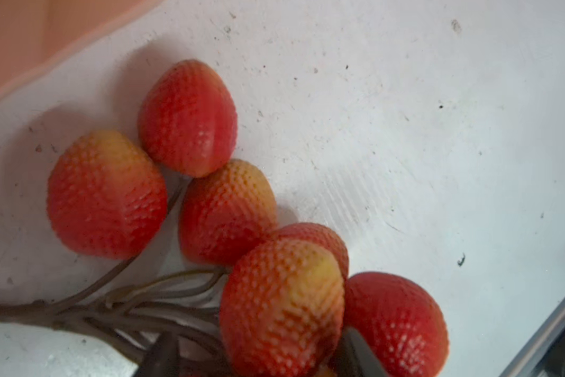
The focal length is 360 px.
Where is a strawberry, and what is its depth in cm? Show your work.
Pixel: (105, 186)
Endpoints: (57, 160), (152, 237)
Apparent size = sqrt((152 - 57)^2 + (237 - 160)^2) = 122 px
Real size ≈ 3.6 cm
Distance = focal length * real size / apparent size = 360 * 3.6 / 122 = 10.6 cm
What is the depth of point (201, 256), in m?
0.124
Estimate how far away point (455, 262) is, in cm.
20.1
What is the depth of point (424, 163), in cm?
19.2
